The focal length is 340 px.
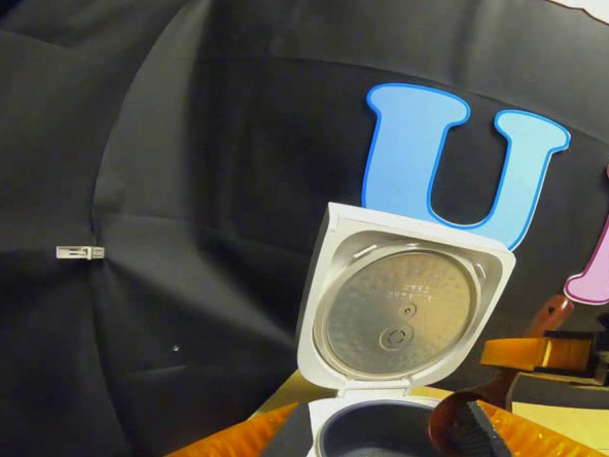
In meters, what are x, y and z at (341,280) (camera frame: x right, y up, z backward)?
(0.036, -0.059, -0.327)

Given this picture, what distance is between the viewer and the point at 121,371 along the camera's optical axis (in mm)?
607

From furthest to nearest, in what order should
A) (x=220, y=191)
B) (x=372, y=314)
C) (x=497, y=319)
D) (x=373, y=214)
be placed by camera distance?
(x=220, y=191)
(x=497, y=319)
(x=372, y=314)
(x=373, y=214)

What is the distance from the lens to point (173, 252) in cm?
66.6

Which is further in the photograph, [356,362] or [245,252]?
[245,252]

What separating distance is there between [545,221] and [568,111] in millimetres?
229

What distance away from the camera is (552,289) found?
0.453 m

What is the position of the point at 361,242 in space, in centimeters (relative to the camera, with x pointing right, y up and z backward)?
(5.5, -1.5, -31.4)

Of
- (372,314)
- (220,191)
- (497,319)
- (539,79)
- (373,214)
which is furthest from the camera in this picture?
(220,191)

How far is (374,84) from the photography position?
0.502 metres

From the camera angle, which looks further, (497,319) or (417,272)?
(497,319)

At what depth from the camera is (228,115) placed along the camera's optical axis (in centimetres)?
61.0

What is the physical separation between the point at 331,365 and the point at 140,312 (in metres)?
0.479

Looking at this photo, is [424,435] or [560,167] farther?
[560,167]

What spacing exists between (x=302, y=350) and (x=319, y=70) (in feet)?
1.670

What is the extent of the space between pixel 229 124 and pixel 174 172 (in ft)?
0.519

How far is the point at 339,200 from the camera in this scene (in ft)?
1.841

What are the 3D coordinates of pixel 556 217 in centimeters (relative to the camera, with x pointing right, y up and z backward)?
(41.0, 3.2, -43.0)

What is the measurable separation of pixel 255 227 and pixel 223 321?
0.259 m

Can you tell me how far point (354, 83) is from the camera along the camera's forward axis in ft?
1.688

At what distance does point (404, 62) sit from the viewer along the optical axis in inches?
18.86

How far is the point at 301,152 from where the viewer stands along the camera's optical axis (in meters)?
0.571

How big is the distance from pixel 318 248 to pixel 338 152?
0.294m
